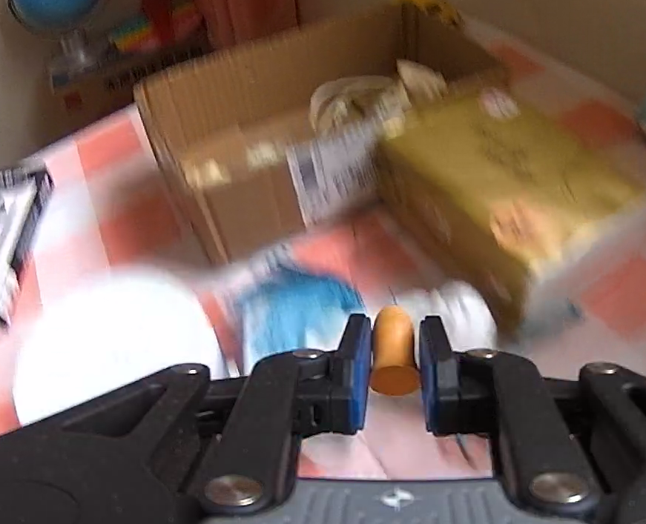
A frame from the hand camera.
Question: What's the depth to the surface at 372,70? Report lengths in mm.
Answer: 436 millimetres.

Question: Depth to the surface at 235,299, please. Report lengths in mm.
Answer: 303 millimetres.

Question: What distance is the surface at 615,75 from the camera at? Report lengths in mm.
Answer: 400 millimetres.

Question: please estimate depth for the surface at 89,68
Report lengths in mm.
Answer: 974 millimetres.

